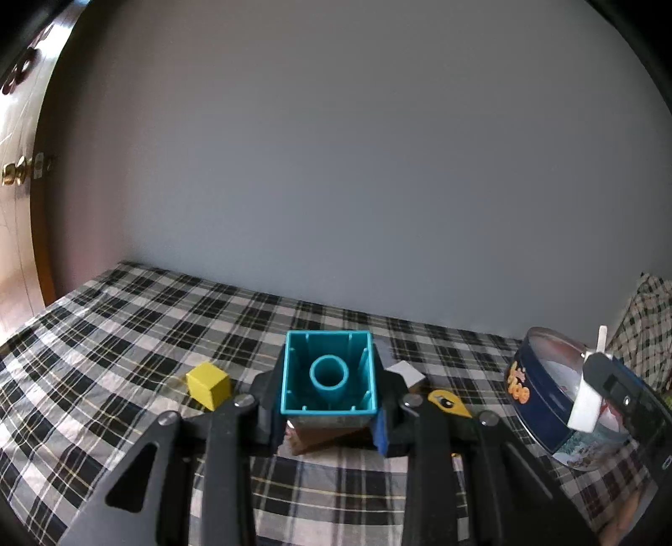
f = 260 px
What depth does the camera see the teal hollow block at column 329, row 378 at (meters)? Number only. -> 0.102
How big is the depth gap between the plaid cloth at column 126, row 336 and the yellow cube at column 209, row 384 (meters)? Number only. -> 0.048
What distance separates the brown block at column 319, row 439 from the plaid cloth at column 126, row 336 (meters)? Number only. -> 0.239
